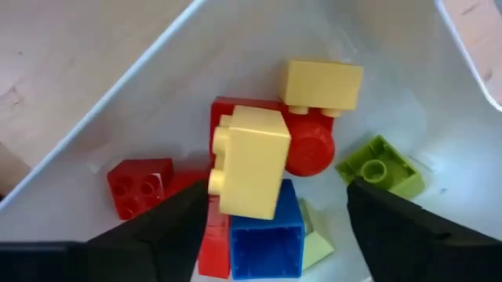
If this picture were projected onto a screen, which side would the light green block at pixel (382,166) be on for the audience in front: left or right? right
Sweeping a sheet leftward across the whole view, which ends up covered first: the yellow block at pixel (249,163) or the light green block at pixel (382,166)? the light green block
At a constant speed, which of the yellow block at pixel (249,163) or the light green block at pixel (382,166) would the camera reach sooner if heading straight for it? the yellow block
